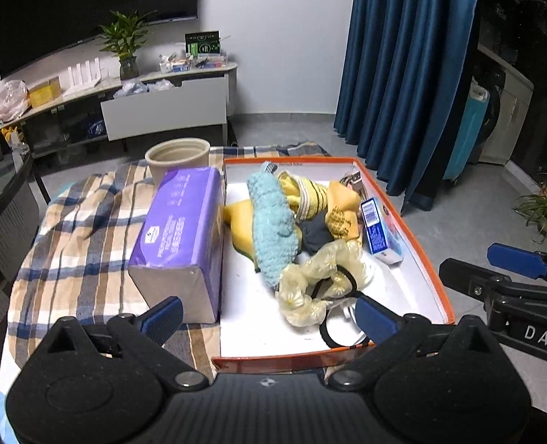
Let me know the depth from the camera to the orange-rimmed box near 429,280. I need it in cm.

Roughly 26.9 cm from the viewpoint.

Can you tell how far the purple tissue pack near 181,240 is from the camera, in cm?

It's about 21.2 cm away.

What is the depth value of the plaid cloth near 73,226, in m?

I'd estimate 0.345 m.

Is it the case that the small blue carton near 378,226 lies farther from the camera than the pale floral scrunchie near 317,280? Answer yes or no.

yes

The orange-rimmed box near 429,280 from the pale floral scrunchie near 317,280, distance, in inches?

Approximately 5.8 in.

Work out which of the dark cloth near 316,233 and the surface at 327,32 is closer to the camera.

The dark cloth near 316,233.

